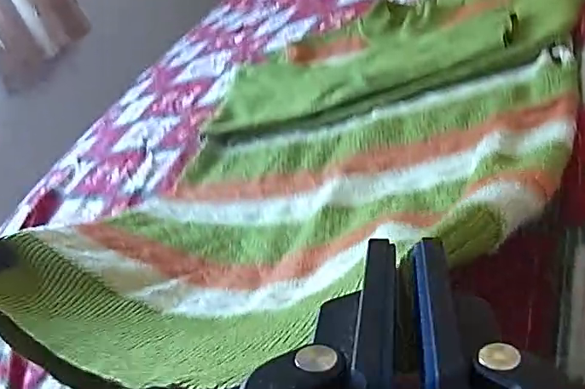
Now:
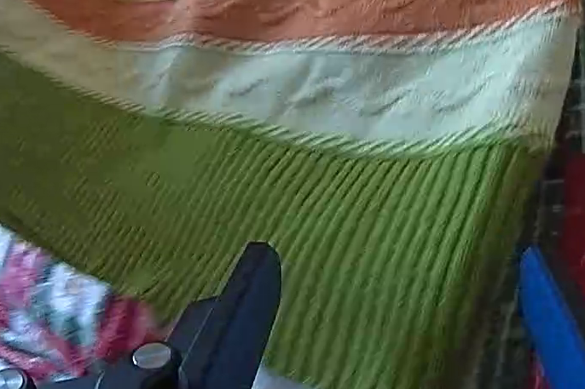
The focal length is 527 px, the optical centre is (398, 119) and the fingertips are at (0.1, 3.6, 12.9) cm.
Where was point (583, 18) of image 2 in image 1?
[561, 321]
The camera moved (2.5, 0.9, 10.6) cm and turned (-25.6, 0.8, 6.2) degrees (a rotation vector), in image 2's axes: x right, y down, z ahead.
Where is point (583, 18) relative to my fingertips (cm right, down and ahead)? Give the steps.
Same point in image 1: (561, 321)
Lens distortion: too large to triangulate
Depth ≈ 14.7 cm
Right of the camera ≈ 5.5 cm
Down from the camera ≈ -3.0 cm
From the fingertips = (right, down, depth) - fingertips = (5.5, -3.0, 14.7) - (0.1, 3.6, 12.9) = (5.4, -6.6, 1.8) cm
Between the fingers? no
